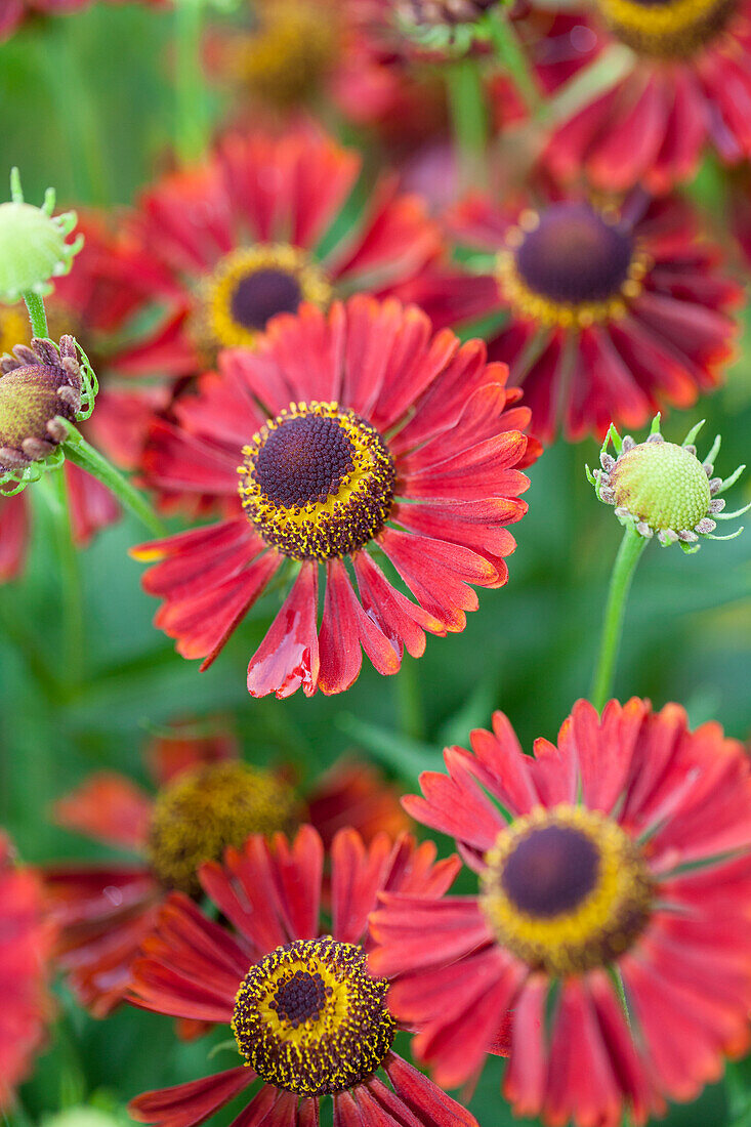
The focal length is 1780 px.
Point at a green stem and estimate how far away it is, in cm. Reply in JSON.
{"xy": [67, 575], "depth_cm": 25.8}
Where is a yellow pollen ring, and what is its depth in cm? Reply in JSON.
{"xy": [589, 915], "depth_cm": 19.1}
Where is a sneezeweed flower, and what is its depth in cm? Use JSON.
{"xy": [339, 492], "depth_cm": 22.9}
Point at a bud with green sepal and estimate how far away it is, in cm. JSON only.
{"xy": [664, 487], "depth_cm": 20.8}
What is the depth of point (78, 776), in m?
0.30
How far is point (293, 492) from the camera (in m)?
0.23
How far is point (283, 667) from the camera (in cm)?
22.0
